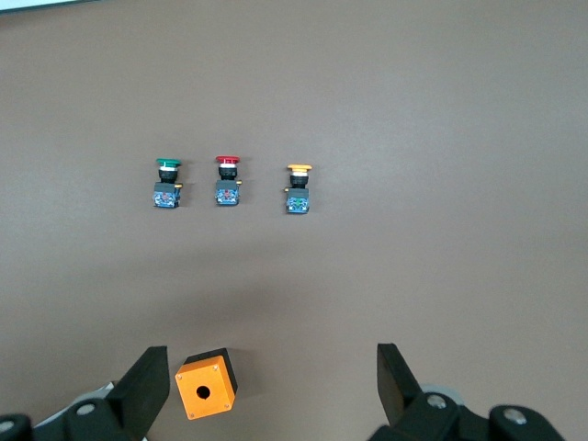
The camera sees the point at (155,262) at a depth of 0.604 metres.
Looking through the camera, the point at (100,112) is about 0.584 metres away.
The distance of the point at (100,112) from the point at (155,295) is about 0.319 metres.
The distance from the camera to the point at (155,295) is 0.609 metres.
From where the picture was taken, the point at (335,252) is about 0.599 metres away.
